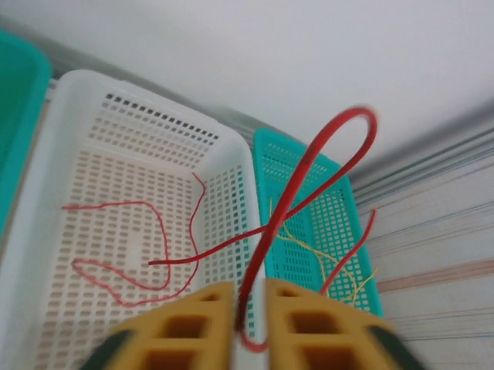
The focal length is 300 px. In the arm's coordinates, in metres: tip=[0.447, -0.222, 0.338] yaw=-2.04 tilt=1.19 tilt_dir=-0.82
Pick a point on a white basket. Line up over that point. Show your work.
White basket: pixel (117, 142)
Spot straight below the gripper: (40, 355)
Offset right in the image ≈ 0.003 m
Offset up in the image ≈ 0.261 m
Image right, in the arm's axes = (cos(yaw), sin(yaw)) = (cos(-2.04), sin(-2.04)) = (-0.452, -0.892)
Image up, in the arm's axes = (-sin(yaw), cos(yaw)) = (0.892, -0.452)
Move = offset right · image right + offset up · image up = 0.003 · (-0.452, -0.892) + 0.261 · (0.892, -0.452) = (0.231, -0.121) m
New position = tip + move = (0.447, -0.222) + (0.231, -0.121) = (0.678, -0.343) m
Length of the move = √(0.231² + (-0.121)²) = 0.261 m
Lined up before moving (within 0.02 m)? 0.261 ≥ 0.02, so no
